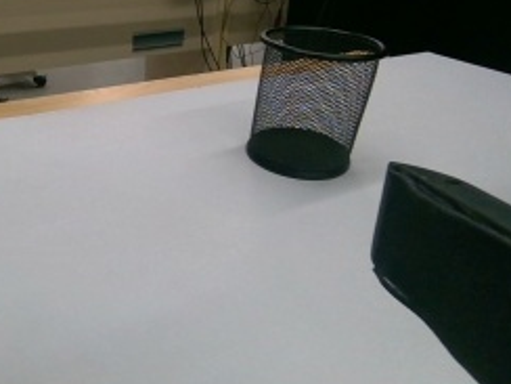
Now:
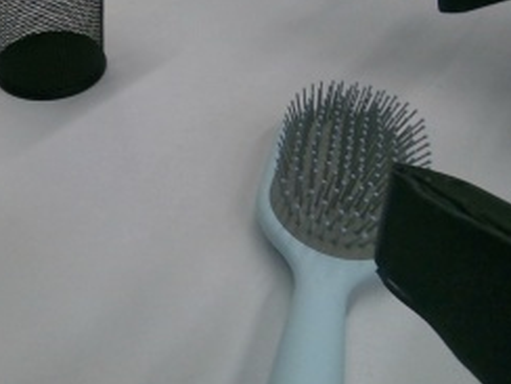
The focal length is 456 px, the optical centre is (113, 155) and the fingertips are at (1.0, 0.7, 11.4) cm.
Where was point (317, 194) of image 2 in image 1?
out of view
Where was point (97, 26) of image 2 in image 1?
[350, 134]
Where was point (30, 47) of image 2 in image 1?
[284, 135]
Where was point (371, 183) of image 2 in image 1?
out of view
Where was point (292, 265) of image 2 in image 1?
out of view
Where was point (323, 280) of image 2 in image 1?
out of view
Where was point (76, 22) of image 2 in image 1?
[330, 125]
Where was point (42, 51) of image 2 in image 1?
[295, 141]
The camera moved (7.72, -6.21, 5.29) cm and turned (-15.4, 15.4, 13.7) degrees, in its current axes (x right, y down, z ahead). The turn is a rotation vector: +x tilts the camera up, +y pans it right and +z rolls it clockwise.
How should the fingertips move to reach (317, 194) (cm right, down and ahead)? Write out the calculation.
Match in image 1: out of view, so can't triangulate
Estimated depth: about 20.0 cm
Right of the camera = (x - centre x) * depth / focal length = (317 - 113) * 20.0 / 456 = 8.9 cm
Down from the camera = (y - centre y) * depth / focal length = (194 - 155) * 20.0 / 456 = 1.7 cm
From the fingertips = (right, down, depth) - fingertips = (8.9, 1.7, 20.0) - (1.0, 0.7, 11.4) = (7.9, 1.0, 8.6) cm
Would the fingertips close on that exact spot? no
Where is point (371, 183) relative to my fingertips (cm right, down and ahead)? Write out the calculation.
Match in image 1: out of view, so can't triangulate
Estimated depth: about 19.6 cm
Right of the camera = (x - centre x) * depth / focal length = (371 - 113) * 19.6 / 456 = 11.1 cm
Down from the camera = (y - centre y) * depth / focal length = (183 - 155) * 19.6 / 456 = 1.2 cm
From the fingertips = (right, down, depth) - fingertips = (11.1, 1.2, 19.6) - (1.0, 0.7, 11.4) = (10.1, 0.5, 8.2) cm
Would the fingertips close on that exact spot? no
